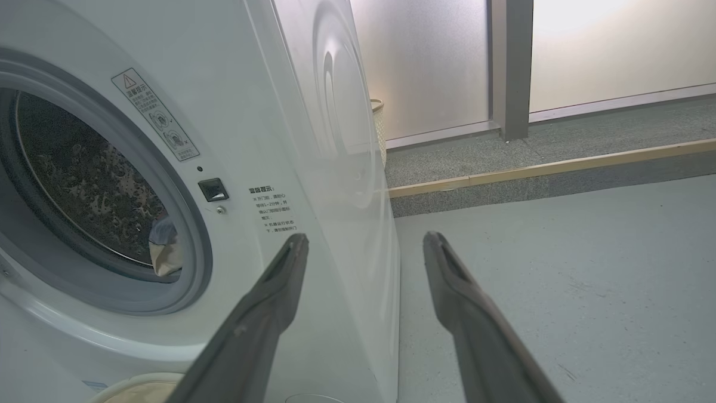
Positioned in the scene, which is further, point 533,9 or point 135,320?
point 533,9

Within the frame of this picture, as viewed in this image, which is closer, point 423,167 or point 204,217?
point 204,217

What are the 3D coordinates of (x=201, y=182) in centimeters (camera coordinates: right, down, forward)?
(-15.1, -1.8, 28.5)

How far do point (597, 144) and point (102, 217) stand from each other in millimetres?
1299

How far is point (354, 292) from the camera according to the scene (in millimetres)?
350

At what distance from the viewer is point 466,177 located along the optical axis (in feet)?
3.115

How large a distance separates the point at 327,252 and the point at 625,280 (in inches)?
28.51

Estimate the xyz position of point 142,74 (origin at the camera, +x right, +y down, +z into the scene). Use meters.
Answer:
(-0.169, -0.100, 0.228)

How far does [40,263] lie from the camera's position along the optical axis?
1.311 ft

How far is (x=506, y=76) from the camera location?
973 millimetres

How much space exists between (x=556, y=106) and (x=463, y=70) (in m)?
0.397

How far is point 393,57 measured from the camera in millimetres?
1062

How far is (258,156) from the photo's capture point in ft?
0.803

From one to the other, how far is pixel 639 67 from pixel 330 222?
52.84 inches

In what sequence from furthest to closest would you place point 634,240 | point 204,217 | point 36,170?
point 634,240
point 36,170
point 204,217

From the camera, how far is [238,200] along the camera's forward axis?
287 mm

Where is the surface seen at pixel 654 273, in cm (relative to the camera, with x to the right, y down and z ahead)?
(66.4, 16.3, 62.0)

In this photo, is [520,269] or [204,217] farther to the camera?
[520,269]

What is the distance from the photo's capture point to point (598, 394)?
463 millimetres

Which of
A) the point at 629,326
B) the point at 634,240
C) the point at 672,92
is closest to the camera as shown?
the point at 629,326

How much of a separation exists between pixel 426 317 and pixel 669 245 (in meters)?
0.627

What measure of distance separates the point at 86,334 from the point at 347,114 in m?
0.525

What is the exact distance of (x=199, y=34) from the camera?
0.205 m
